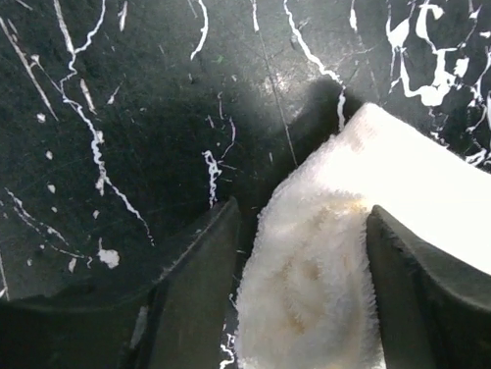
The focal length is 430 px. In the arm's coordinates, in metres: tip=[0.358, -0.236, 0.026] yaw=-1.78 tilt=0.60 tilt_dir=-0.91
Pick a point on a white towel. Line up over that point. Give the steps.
White towel: pixel (319, 280)
Going straight down, the gripper lands at: (299, 209)
Gap right in the picture ~ -0.004 m
Gap up in the picture ~ -0.009 m
Picture right, in the arm's axes = (cos(yaw), sin(yaw)) = (cos(-1.78), sin(-1.78)) = (-0.208, -0.978)
Picture up, in the arm's axes = (-sin(yaw), cos(yaw)) = (0.978, -0.208)
Move = gap right * picture right + gap up * picture up = -0.004 * (-0.208, -0.978) + (-0.009) * (0.978, -0.208) = (-0.008, 0.006) m
Goal = tip + move = (0.358, -0.236) + (-0.008, 0.006) = (0.350, -0.230) m
Length of the move = sqrt((-0.008)**2 + 0.006**2) = 0.010 m
Lined up to begin with (within 0.02 m)? 0.010 < 0.02, so yes
